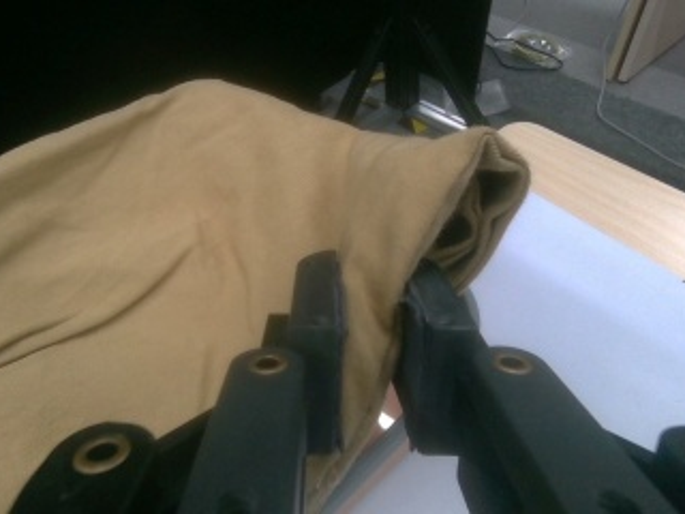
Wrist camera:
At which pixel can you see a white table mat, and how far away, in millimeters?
[617, 333], 291 millimetres

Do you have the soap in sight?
no

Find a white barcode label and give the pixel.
not in this picture

